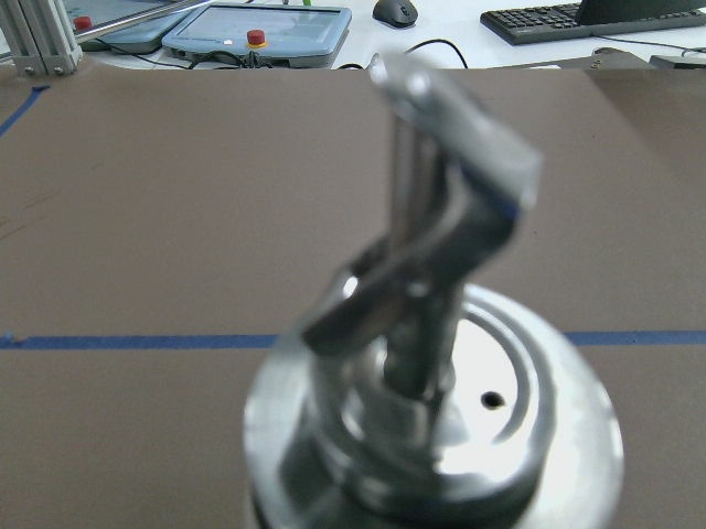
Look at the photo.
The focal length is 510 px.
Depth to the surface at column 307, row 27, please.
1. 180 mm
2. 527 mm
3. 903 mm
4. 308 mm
3.
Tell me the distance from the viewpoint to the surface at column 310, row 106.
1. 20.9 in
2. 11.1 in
1.
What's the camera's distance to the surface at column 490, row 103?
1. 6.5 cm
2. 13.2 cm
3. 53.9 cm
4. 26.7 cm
3.
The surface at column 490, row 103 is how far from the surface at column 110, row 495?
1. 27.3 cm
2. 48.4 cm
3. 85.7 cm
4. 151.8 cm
2.
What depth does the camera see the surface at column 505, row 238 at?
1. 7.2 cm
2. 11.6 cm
2.
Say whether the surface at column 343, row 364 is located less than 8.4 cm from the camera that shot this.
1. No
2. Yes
1.
